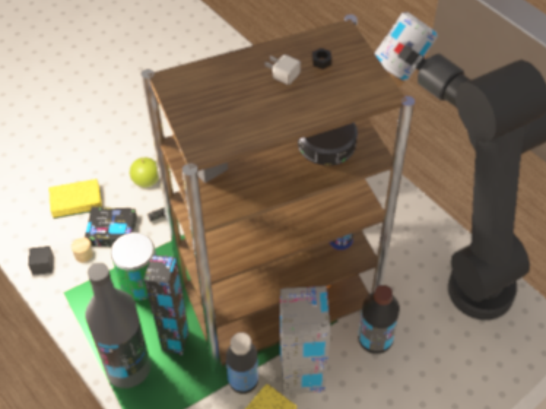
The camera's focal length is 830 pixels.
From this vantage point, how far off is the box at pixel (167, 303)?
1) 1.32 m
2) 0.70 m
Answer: 1) 1.32 m
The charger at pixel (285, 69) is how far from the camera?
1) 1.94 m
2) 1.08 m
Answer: 2) 1.08 m
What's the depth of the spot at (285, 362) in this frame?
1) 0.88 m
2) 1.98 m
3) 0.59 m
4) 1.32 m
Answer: 4) 1.32 m
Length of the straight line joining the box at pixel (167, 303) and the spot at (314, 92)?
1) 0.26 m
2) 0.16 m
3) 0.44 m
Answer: 3) 0.44 m
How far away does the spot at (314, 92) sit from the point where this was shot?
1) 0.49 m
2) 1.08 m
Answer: 2) 1.08 m
